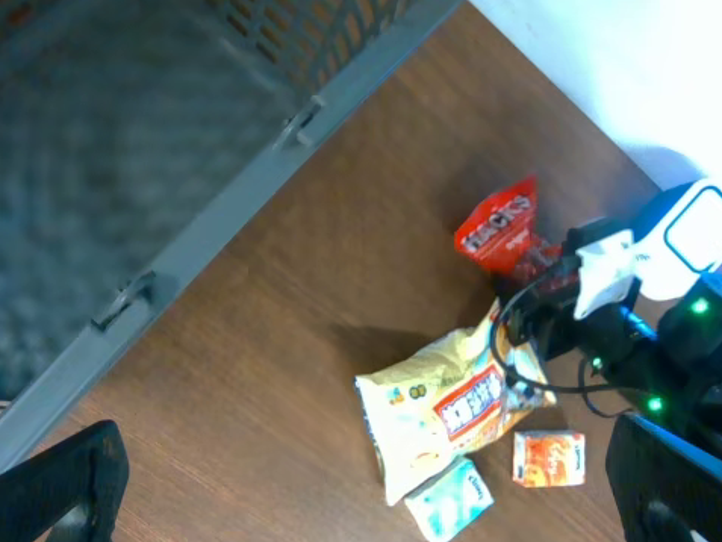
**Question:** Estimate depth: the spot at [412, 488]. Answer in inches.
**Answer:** 18.8 inches

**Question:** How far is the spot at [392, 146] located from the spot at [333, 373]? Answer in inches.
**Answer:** 9.8 inches

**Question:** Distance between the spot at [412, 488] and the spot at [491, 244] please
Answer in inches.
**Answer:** 10.1 inches

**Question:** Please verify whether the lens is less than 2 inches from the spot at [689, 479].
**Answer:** No

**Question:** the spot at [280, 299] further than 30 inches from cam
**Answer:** No

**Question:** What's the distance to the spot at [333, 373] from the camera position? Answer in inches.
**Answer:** 19.0 inches

